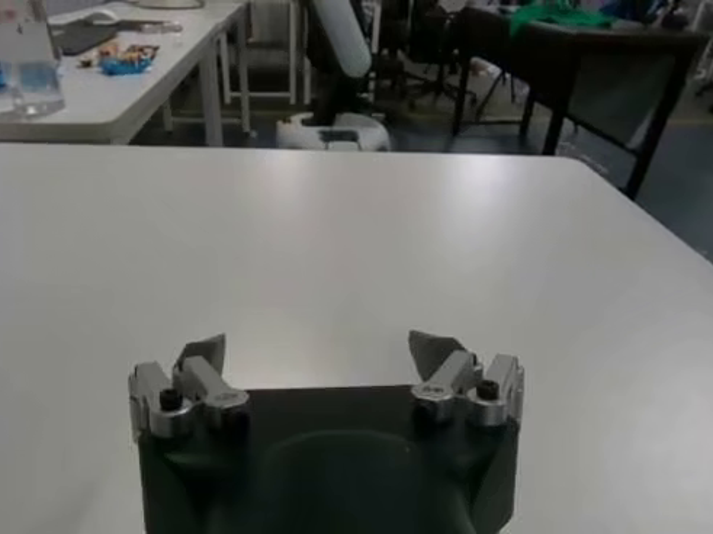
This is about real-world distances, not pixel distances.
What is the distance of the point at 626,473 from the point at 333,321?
0.595 ft

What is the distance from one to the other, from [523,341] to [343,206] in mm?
219

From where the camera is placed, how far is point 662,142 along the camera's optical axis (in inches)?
132.52

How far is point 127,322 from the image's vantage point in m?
0.308

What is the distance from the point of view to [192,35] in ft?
4.474

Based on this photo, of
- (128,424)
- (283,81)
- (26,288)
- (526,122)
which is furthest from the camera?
(283,81)

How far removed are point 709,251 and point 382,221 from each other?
2.271m

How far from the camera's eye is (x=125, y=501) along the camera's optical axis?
0.682 ft

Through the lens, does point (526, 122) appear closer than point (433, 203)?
No

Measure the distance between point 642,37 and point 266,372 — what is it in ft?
7.402

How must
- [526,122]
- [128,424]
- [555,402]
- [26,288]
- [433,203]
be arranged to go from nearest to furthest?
[128,424] < [555,402] < [26,288] < [433,203] < [526,122]

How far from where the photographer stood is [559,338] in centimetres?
32.2

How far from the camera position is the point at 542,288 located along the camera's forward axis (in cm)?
37.0

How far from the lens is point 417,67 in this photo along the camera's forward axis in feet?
13.245

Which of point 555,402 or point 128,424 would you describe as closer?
point 128,424

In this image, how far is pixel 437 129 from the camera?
10.740 ft

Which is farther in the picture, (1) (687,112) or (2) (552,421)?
(1) (687,112)

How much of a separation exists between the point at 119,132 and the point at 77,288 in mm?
430

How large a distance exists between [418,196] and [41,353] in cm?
35.4

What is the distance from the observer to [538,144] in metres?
3.145

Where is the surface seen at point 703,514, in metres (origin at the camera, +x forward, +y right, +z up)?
(0.225, 0.157, -0.112)

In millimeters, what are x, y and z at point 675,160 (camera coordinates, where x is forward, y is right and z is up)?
(3101, 1989, 665)

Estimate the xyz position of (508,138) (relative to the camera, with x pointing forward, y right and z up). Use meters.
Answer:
(3.205, 0.991, 0.839)
